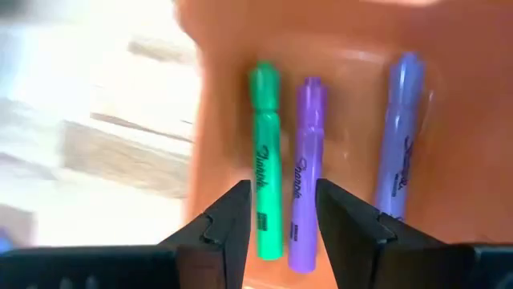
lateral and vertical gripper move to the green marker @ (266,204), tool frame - left by 8 mm, down by 33 mm
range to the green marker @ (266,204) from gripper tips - 51 mm
